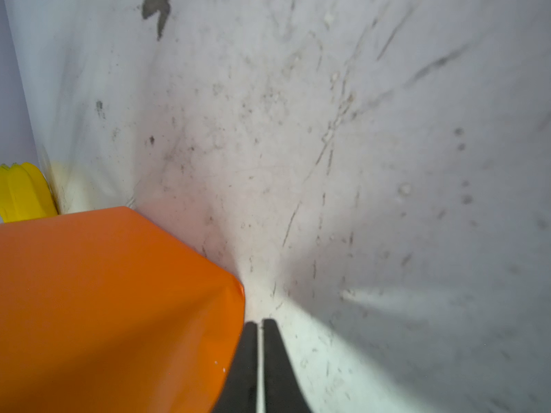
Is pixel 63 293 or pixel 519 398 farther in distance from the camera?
pixel 63 293

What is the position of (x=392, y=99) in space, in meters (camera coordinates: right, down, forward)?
(0.035, -0.030, 0.071)

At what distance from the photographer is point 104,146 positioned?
8.27 inches

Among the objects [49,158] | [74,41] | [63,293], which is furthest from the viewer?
[49,158]

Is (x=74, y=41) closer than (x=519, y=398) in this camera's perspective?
No

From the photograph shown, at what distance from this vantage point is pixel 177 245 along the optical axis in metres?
0.147

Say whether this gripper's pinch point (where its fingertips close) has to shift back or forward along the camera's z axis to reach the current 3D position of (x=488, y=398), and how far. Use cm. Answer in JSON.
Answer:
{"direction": "back", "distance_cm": 2.3}

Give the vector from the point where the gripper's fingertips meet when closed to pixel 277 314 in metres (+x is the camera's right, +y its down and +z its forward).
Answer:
(0.009, 0.002, 0.020)

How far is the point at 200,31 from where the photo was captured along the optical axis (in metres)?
0.111

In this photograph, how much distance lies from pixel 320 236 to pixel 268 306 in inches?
1.90

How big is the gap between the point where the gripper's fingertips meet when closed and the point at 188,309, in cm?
3.2

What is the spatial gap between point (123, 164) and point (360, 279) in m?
0.203

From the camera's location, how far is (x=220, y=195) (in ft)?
0.408

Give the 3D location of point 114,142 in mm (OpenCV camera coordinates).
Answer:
(-143, -53, 194)

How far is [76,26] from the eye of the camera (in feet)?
0.667

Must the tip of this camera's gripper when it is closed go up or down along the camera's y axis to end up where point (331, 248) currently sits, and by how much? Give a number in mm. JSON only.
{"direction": "up", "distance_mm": 33}

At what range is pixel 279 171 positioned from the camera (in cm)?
9.9

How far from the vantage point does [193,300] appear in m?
0.105

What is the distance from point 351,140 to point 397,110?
0.050 ft

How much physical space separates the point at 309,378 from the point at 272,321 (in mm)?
41

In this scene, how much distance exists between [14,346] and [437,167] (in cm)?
14.0

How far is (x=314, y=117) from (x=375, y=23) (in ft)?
0.098

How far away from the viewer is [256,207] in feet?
0.363

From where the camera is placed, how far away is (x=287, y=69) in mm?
89

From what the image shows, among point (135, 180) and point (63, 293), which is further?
point (135, 180)

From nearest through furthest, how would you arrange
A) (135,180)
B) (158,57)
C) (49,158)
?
(158,57) → (135,180) → (49,158)

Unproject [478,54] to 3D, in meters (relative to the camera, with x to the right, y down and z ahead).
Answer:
(0.049, -0.035, 0.060)
